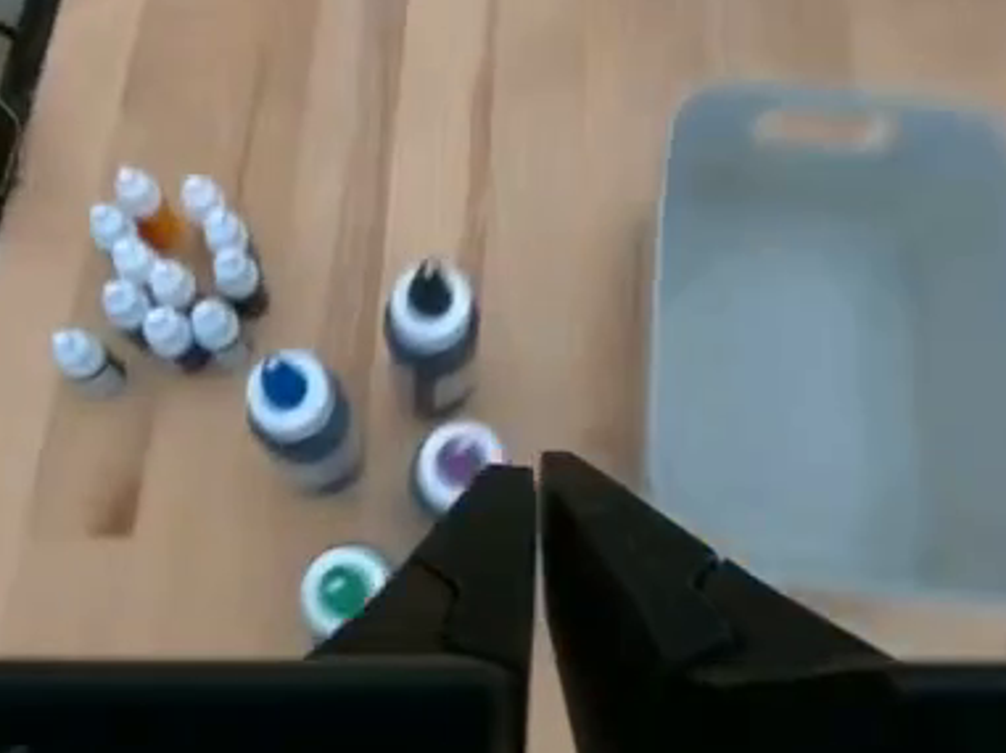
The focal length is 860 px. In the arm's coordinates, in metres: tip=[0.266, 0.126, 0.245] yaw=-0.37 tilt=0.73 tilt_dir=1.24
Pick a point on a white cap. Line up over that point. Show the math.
White cap: pixel (170, 276)
Where the gripper would land: (499, 615)
Error right in the image ≈ -0.134 m
Error up in the image ≈ 0.129 m
Image right, in the arm's axes = (cos(yaw), sin(yaw)) = (cos(-0.37), sin(-0.37)) = (0.932, -0.362)
Image up, in the arm's axes = (-sin(yaw), cos(yaw)) = (0.362, 0.932)
Move = error right × image right + error up × image up = -0.134 × (0.932, -0.362) + 0.129 × (0.362, 0.932) = (-0.078, 0.169) m
New position = tip + move = (0.266, 0.126) + (-0.078, 0.169) = (0.188, 0.295) m
Length of the move = √((-0.078)² + 0.169²) = 0.186 m
Lined up already (within 0.02 m)? 0.186 ≥ 0.02, so no
